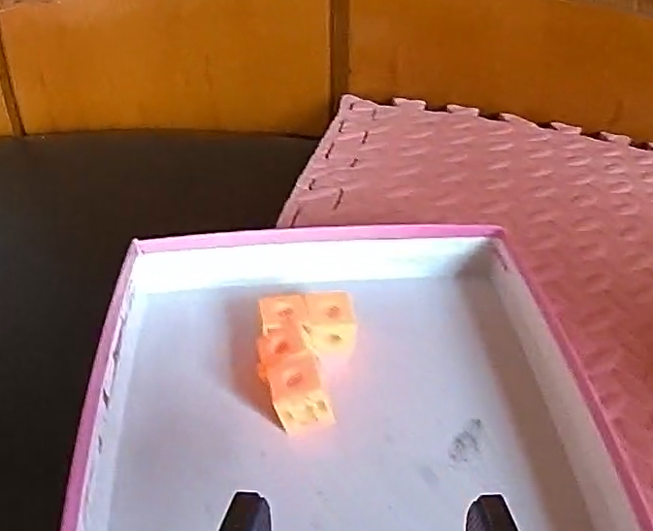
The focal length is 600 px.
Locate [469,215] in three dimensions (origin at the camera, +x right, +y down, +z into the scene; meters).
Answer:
(0.089, -0.033, 0.368)

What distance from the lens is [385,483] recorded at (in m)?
0.212

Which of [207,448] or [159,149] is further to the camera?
[159,149]

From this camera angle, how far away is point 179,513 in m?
0.201

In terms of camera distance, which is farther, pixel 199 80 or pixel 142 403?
pixel 199 80

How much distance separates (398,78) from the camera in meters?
0.513

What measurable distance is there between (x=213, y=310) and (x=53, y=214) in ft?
0.797

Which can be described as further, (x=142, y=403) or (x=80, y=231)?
(x=80, y=231)

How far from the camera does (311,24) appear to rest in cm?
50.1

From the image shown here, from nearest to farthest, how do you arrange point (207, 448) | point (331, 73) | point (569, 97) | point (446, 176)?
point (207, 448) → point (446, 176) → point (569, 97) → point (331, 73)

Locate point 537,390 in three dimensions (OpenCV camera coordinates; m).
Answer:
(0.093, 0.054, 0.247)

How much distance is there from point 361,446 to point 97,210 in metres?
0.317

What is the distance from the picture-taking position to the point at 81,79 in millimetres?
580

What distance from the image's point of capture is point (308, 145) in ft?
1.707

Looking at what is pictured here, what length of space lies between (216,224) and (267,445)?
0.219 m

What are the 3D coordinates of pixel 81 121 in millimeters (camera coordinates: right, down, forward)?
(-270, -165, 612)

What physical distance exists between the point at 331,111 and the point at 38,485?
41.5 cm

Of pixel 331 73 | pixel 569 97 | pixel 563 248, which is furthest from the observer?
pixel 331 73

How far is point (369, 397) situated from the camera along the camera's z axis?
0.807 ft

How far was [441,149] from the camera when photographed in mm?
440

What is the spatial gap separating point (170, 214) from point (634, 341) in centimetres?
32.2

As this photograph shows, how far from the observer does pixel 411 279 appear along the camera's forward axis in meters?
0.308

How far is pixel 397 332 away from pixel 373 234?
5.2cm
